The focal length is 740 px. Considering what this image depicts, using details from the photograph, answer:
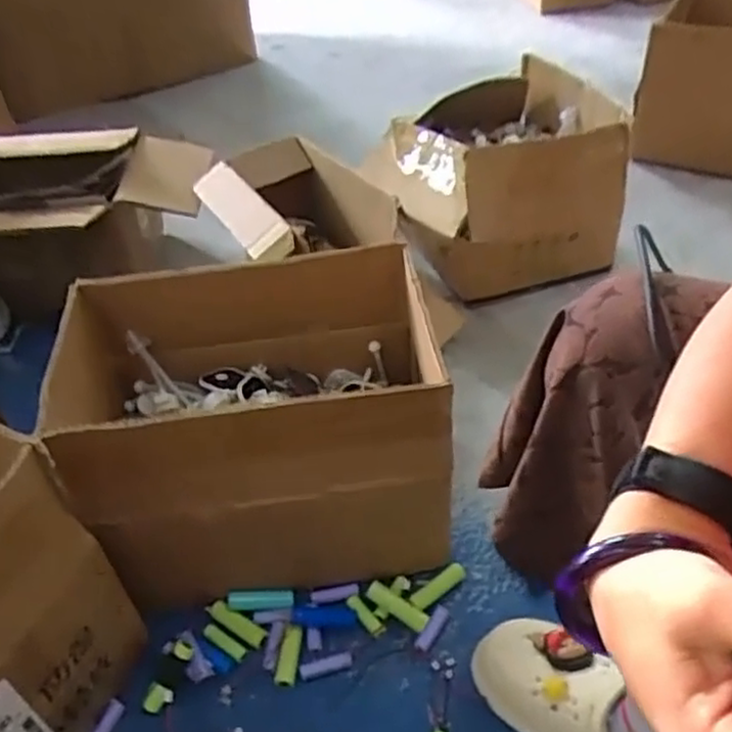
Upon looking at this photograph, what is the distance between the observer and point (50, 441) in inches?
23.33

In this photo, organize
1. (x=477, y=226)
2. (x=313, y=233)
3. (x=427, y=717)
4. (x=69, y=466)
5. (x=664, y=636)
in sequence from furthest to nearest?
(x=313, y=233)
(x=477, y=226)
(x=427, y=717)
(x=69, y=466)
(x=664, y=636)

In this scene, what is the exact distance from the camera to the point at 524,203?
111.2cm

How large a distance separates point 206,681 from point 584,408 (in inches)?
18.50

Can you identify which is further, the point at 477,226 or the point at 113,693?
the point at 477,226

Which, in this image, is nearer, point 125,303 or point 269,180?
point 125,303

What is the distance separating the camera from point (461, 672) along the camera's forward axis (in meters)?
0.712

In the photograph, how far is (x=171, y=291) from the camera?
0.760 meters

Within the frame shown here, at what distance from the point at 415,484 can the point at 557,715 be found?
0.738ft

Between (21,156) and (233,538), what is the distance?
2.467 ft

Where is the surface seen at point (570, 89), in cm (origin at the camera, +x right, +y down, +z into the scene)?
(36.2, -48.9, 129.1)

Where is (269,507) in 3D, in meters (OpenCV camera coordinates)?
(-0.088, 0.129, 0.676)

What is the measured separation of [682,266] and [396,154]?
0.647 m

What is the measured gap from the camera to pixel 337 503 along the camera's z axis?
2.247 feet

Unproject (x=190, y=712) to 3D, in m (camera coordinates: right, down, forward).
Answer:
(-0.162, 0.320, 0.687)

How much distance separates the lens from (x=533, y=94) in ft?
4.430

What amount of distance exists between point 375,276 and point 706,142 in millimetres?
1069

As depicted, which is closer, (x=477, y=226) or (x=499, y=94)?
(x=477, y=226)

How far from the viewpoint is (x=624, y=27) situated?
2.252 m

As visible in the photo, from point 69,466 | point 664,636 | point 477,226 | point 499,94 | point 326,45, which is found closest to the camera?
point 664,636

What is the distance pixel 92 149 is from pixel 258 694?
84.4 cm

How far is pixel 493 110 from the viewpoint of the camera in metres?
1.366

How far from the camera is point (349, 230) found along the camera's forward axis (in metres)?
1.239
